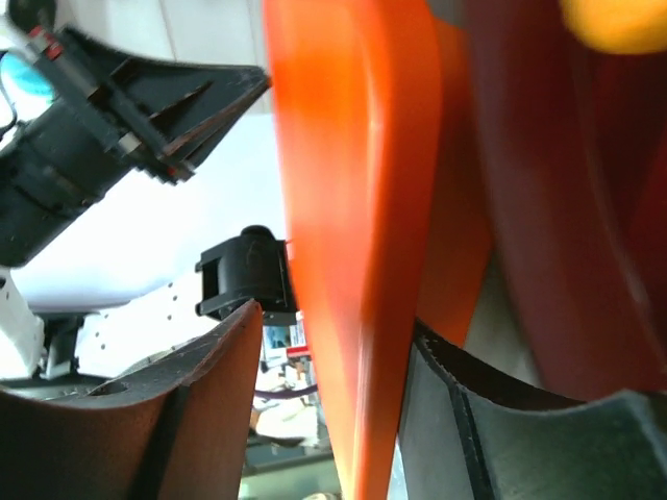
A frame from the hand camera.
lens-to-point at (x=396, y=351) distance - 10.5 cm
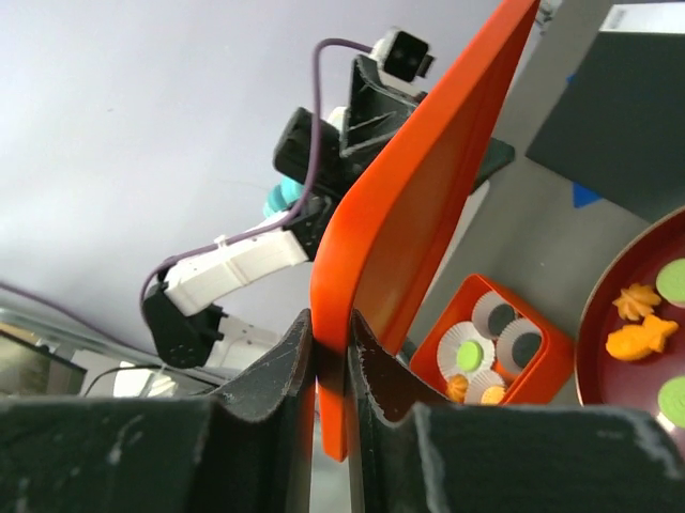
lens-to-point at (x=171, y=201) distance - 82.5 cm
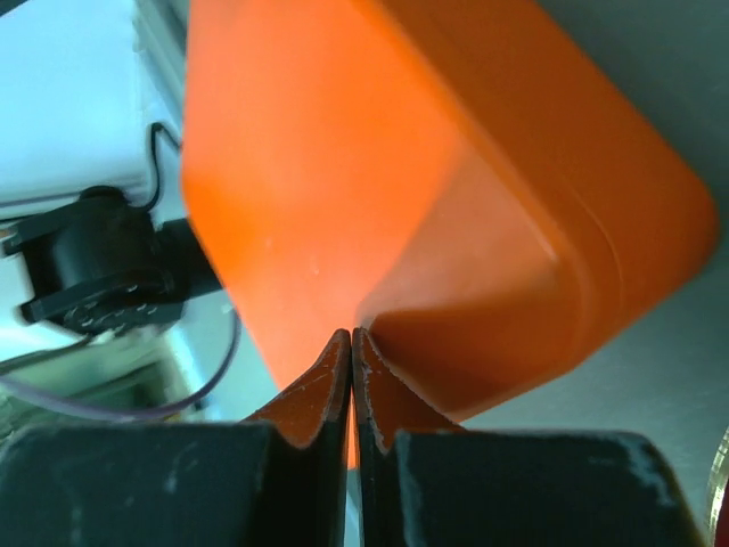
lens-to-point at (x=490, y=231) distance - 9.7 cm
